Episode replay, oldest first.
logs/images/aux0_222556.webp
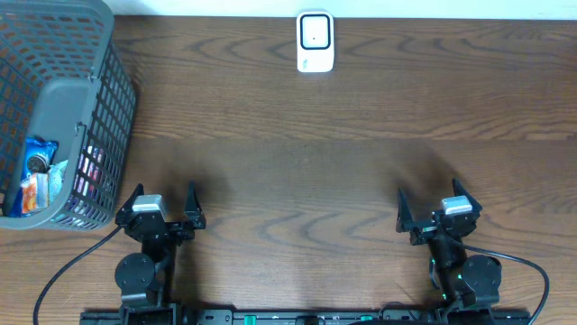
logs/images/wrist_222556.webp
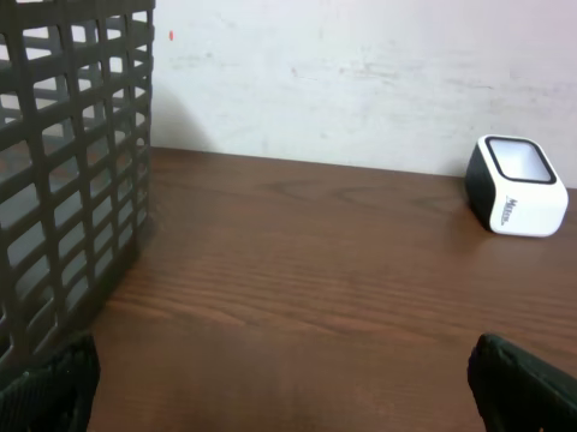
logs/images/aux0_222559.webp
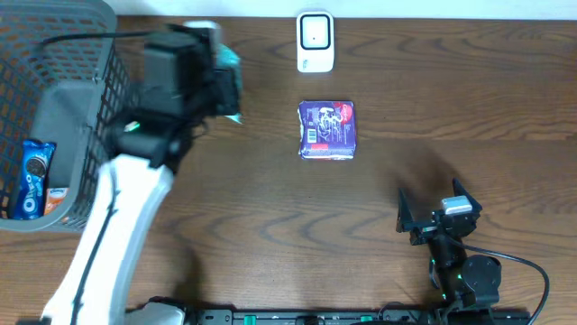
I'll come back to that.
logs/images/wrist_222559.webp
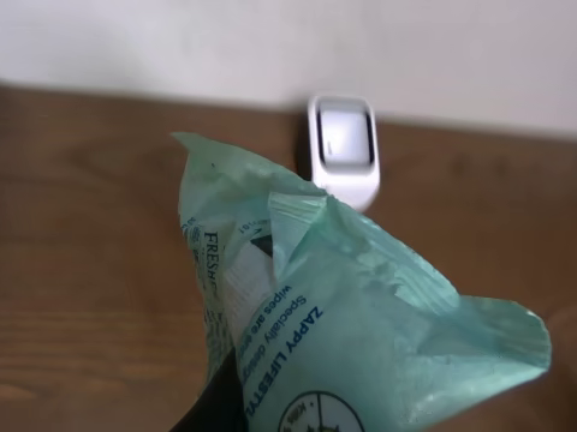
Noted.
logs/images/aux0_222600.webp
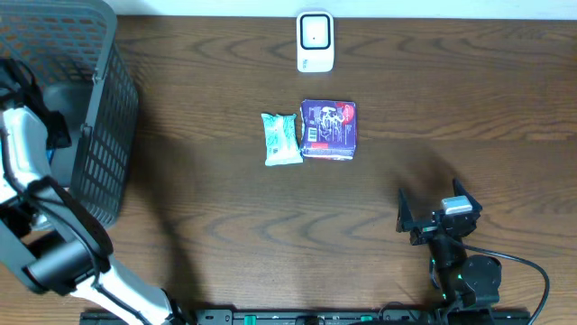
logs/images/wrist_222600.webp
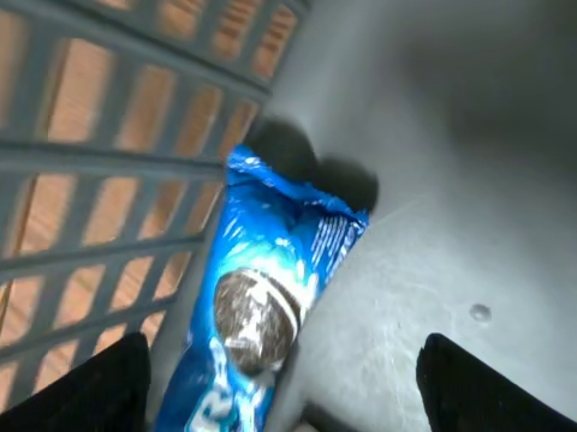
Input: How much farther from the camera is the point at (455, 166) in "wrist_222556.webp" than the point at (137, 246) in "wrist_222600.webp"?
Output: 45.5 centimeters
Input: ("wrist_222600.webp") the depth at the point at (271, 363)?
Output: ~16.4 centimeters
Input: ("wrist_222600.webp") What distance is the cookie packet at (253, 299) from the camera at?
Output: ~15.8 centimeters
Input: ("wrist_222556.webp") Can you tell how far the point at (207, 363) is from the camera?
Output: ~28.5 centimeters
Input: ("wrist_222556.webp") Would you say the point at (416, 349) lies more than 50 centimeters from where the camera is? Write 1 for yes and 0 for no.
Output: 0
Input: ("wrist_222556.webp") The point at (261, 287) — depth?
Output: ~35.7 centimeters
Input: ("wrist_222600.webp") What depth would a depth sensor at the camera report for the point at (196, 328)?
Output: ~19.1 centimeters
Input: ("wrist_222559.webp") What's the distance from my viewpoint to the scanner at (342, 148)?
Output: ~45.4 centimeters
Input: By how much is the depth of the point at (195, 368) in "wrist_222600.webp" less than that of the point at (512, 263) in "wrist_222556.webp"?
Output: 22.8 centimeters
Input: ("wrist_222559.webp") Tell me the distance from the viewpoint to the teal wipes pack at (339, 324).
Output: ~6.8 centimeters
